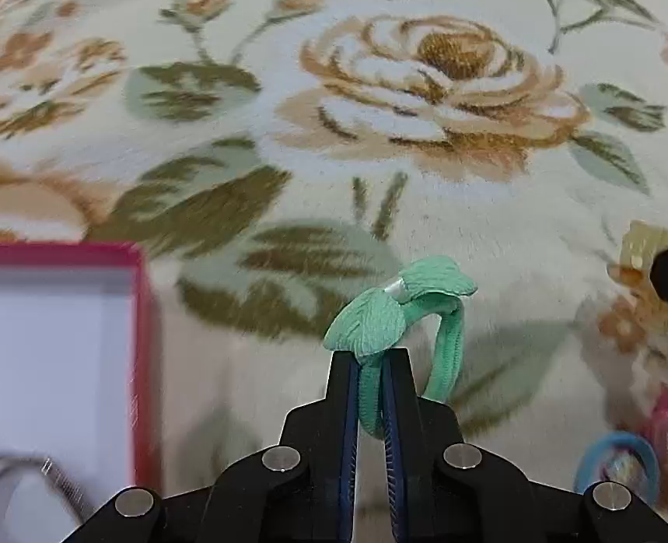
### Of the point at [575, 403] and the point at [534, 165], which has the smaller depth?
The point at [575, 403], it seems.

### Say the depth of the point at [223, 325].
The camera is 17.0 cm from the point at [223, 325].

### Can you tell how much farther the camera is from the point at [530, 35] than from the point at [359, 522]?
Roughly 10.9 cm farther from the camera.

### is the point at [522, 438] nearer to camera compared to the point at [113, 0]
yes

